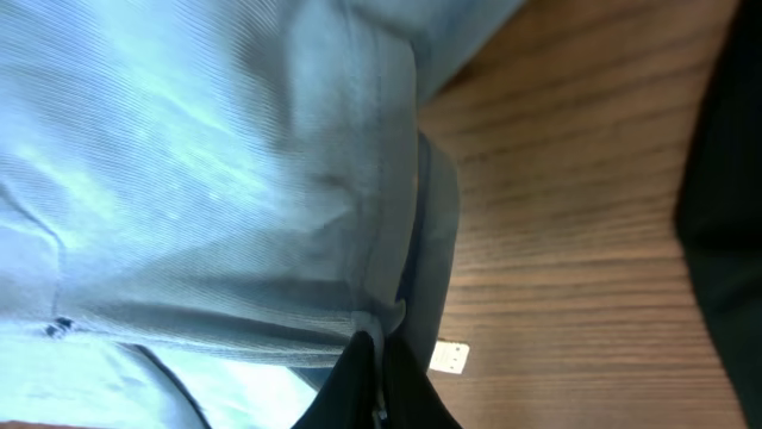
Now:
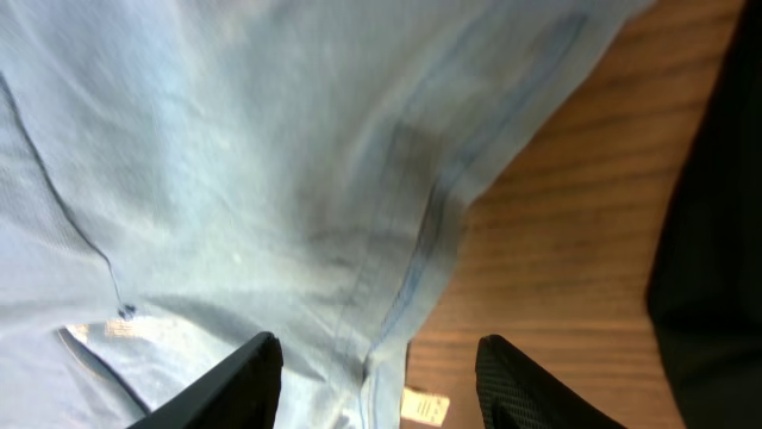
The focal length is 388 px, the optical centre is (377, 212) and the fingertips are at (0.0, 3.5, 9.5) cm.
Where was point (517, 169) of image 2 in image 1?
[523, 85]
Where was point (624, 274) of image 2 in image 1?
[649, 194]
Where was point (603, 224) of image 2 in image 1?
[623, 139]
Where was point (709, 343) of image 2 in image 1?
[747, 263]
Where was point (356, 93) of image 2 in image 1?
out of view
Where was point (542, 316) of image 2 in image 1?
[561, 249]
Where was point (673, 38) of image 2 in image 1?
out of view
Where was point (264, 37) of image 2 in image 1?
out of view
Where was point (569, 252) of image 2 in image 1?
[586, 174]
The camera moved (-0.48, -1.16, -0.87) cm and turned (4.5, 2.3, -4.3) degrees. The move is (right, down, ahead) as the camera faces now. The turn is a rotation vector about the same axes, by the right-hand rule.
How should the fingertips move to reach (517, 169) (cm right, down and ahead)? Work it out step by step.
Match in image 1: (523, 85)
Lens distortion: small
With the camera's turn undone = (523, 85) rotated by (-4.5, -2.3, 4.3) degrees = (510, 130)
Disparity in y = 130 - 169 = -39 px
Pixels from centre = 130 - 212 = -82 px
Depth = (focal length * move down - pixels from centre * move ahead) / disparity = (388 * (-1.16) - (-82) * (-0.87)) / (-39) = (-450.08 - 71.34) / (-39) = -521.42 / (-39) = 13.4 cm
Right of the camera = (x - centre x) * depth / focal length = (517 - 377) * 13.4 / 388 = 4.8 cm
Down from the camera = (y - centre y) * depth / focal length = (169 - 212) * 13.4 / 388 = -1.5 cm
Offset = (right, down, depth) - fingertips = (4.8, -1.5, 13.4) - (0.0, 3.5, 9.5) = (4.8, -5.0, 3.9) cm
Would the fingertips close on that exact spot? no
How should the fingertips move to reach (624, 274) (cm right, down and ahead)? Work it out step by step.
Match in image 1: (649, 194)
Lens distortion: small
With the camera's turn undone = (649, 194) rotated by (-4.5, -2.3, 4.3) degrees = (626, 244)
Disparity in y = 244 - 274 = -30 px
Pixels from centre = 244 - 212 = 32 px
Depth = (focal length * move down - pixels from centre * move ahead) / disparity = (388 * (-1.16) - 32 * (-0.87)) / (-30) = (-450.08 - (-27.84)) / (-30) = -422.24 / (-30) = 14.1 cm
Right of the camera = (x - centre x) * depth / focal length = (624 - 377) * 14.1 / 388 = 9.0 cm
Down from the camera = (y - centre y) * depth / focal length = (274 - 212) * 14.1 / 388 = 2.3 cm
Offset = (right, down, depth) - fingertips = (9.0, 2.3, 14.1) - (0.0, 3.5, 9.5) = (9.0, -1.2, 4.6) cm
Would the fingertips close on that exact spot? no
